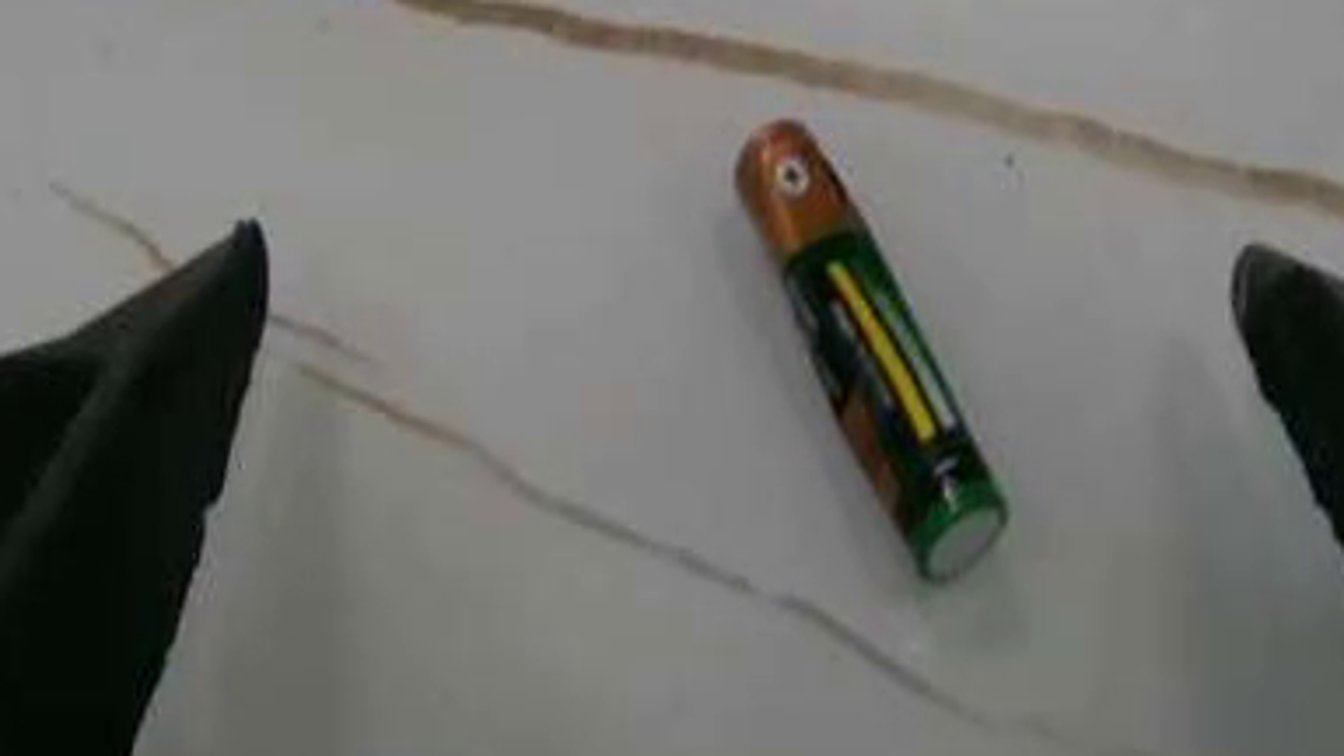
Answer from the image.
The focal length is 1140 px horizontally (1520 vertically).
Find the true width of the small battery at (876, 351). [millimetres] 11
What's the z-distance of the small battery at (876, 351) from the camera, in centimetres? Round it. 11
